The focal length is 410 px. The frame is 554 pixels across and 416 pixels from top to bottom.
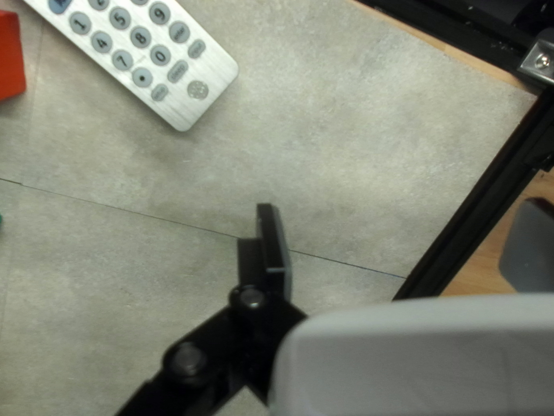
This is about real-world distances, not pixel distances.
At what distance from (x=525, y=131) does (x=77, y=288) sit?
1.063 feet

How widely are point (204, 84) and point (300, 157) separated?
3.38 inches

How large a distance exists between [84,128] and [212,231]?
10.7cm

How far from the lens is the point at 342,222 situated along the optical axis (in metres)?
0.30

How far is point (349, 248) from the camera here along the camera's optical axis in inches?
12.60

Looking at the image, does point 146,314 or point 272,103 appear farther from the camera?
point 146,314

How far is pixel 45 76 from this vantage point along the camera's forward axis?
216 millimetres

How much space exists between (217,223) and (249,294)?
0.18 metres

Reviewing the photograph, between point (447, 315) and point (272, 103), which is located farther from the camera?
point (272, 103)

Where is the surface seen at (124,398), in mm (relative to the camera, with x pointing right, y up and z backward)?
(-139, -173, -365)

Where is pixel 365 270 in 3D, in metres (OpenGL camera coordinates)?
(0.069, -0.049, -0.334)

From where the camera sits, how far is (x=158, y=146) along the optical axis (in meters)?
0.25

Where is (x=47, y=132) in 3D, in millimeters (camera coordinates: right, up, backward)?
(-134, 44, -231)

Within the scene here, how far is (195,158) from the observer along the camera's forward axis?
0.26m

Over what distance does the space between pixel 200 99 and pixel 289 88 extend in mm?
59

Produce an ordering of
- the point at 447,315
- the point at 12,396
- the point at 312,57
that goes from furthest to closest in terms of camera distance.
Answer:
the point at 12,396
the point at 312,57
the point at 447,315

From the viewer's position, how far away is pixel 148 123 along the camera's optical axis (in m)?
0.24

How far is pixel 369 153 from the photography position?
279 millimetres

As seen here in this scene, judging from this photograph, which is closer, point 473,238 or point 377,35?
point 377,35

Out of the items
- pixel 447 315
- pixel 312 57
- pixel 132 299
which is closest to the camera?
pixel 447 315

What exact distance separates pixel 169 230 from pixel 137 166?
52 mm

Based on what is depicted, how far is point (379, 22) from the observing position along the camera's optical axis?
235 millimetres

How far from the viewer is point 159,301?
0.31 metres
